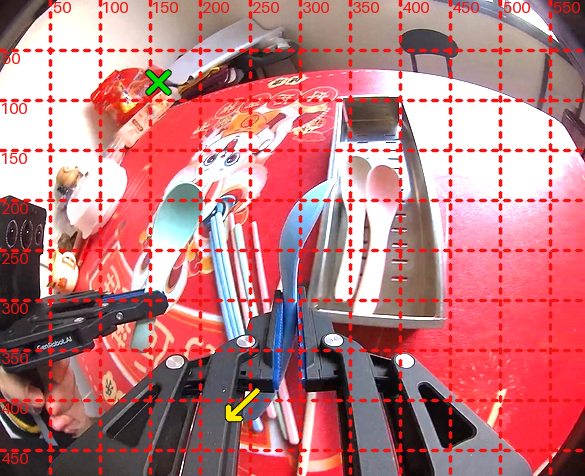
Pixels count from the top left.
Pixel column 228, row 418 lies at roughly 5 centimeters from the camera.
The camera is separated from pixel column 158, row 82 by 59 centimeters.
